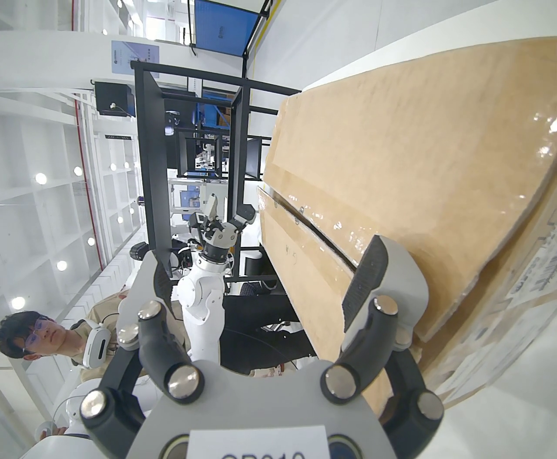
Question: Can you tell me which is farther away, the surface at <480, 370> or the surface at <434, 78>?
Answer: the surface at <480, 370>

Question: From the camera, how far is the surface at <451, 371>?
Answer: 0.116m

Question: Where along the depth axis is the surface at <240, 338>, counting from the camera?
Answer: 0.851m

